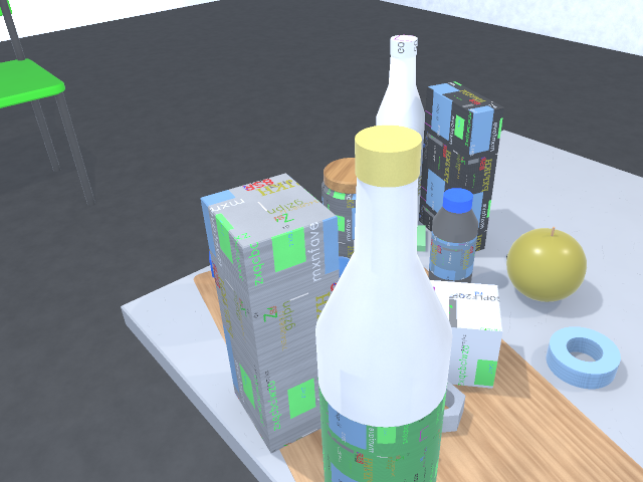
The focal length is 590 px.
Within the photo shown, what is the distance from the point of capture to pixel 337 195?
65.1 cm

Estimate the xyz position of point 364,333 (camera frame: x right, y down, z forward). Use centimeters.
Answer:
(2.1, 4.7, 29.5)

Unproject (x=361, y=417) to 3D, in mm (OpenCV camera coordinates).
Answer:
(21, 95, 316)

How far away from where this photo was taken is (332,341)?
30.8 cm

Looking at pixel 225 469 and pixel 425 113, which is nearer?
pixel 425 113

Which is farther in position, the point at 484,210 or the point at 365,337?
the point at 484,210

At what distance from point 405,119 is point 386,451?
441mm

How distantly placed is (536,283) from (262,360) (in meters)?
0.310

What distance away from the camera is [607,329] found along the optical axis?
58.5 cm

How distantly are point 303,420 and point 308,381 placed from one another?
4.2 cm

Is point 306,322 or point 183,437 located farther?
point 183,437

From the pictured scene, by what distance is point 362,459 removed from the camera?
336mm

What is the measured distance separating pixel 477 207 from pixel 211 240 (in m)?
0.352

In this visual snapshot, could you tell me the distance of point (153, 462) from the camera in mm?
1271

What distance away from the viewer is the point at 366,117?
282.5cm

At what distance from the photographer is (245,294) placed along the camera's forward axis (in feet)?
1.301

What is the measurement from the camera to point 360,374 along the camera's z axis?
0.981 feet

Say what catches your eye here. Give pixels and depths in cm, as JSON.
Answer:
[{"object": "bottle", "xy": [453, 238], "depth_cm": 60.8}, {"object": "box", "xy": [273, 298], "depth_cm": 40.2}]
